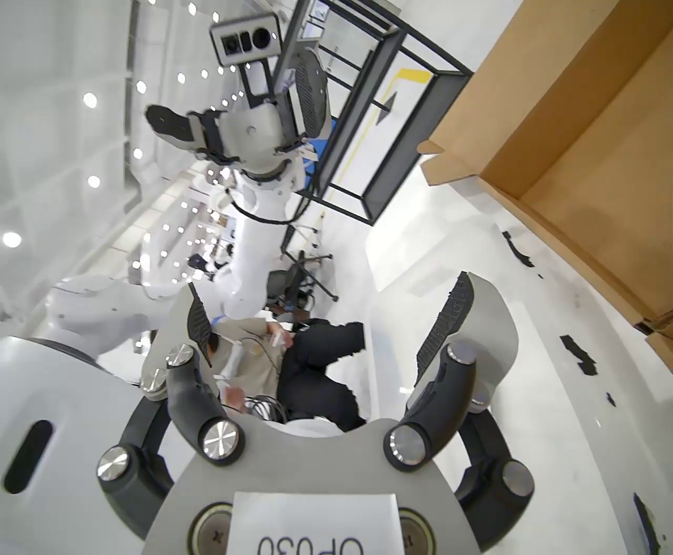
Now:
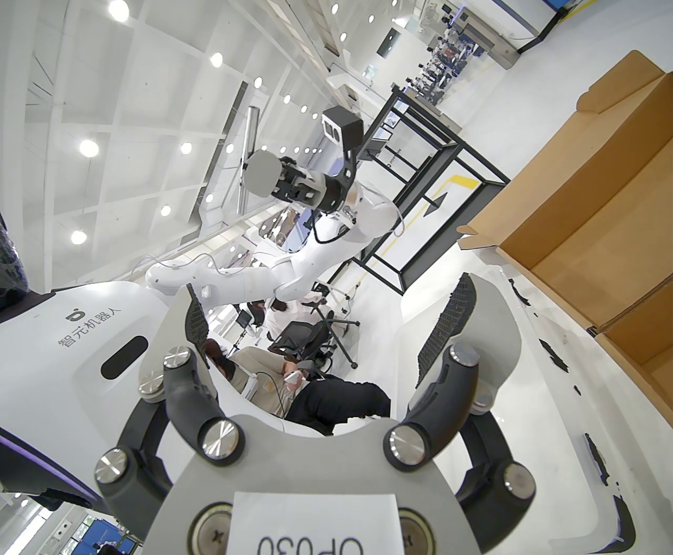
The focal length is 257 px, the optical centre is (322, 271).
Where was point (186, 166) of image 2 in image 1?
[98, 123]
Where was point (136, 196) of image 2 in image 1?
[53, 174]
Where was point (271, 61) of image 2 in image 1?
out of view
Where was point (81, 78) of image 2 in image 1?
out of view
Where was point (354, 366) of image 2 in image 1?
[335, 298]
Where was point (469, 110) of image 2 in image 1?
out of view
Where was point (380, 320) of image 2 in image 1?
[352, 250]
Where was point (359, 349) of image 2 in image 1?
[337, 282]
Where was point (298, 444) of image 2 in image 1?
on the gripper
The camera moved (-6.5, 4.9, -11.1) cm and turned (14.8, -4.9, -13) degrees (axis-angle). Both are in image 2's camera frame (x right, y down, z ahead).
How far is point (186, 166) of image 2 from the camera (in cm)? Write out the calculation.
Match in image 1: (98, 123)
Lens distortion: too large to triangulate
Estimated depth ~ 408.7 cm
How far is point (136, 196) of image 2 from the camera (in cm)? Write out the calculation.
Match in image 1: (53, 174)
Lens distortion: too large to triangulate
Estimated depth ~ 365.8 cm
